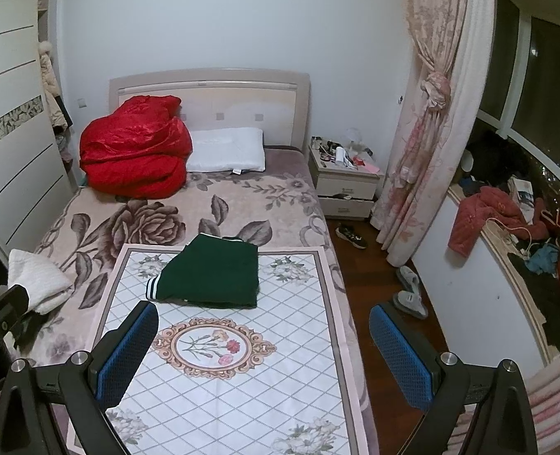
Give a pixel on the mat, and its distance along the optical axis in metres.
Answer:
(232, 396), 0.652 metres

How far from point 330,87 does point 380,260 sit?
141.0cm

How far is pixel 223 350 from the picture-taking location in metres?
0.765

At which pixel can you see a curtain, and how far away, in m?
[430, 116], 1.224 m

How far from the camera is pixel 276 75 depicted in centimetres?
154.3

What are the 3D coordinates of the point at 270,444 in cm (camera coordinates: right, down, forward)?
(-1.8, 64.3, 55.0)

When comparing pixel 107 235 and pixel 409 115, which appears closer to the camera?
pixel 107 235

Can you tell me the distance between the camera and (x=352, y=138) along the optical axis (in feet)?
6.482

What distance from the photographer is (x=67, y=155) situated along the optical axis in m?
1.610

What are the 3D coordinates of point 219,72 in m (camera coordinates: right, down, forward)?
(-0.397, -1.059, 1.455)

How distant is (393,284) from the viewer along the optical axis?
70.27 inches

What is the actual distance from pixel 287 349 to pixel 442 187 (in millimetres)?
1352

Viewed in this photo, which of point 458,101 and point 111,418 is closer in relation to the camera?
point 111,418

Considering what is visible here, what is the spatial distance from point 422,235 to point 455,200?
1.261 feet

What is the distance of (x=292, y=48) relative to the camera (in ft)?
4.648

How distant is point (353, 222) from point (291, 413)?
1.846 meters

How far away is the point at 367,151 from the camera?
6.888ft

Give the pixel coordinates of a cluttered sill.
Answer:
[533,247]

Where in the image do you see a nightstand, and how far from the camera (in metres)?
(344, 181), 1.923 metres

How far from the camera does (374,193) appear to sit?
82.35 inches

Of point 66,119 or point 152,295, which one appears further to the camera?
point 66,119
